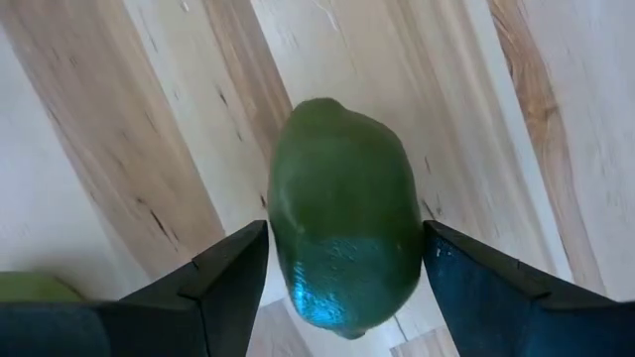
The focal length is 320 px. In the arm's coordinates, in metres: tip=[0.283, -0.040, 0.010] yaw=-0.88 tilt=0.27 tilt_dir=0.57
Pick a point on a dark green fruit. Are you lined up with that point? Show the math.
Dark green fruit: pixel (341, 188)
Going straight down, the gripper lands at: (349, 237)
Error right in the picture ~ -0.004 m
Error up in the picture ~ 0.019 m
Picture right, in the arm's axes = (cos(yaw), sin(yaw)) = (cos(-0.88), sin(-0.88)) = (0.637, -0.771)
Picture up, in the arm's axes = (-sin(yaw), cos(yaw)) = (0.771, 0.637)
Move = error right * picture right + error up * picture up = -0.004 * (0.637, -0.771) + 0.019 * (0.771, 0.637) = (0.012, 0.015) m
Goal = tip + move = (0.283, -0.040) + (0.012, 0.015) = (0.295, -0.025) m
Distance to move = sqrt(0.012**2 + 0.015**2) = 0.019 m
Lined up (within 0.02 m)? 0.019 < 0.02, so yes
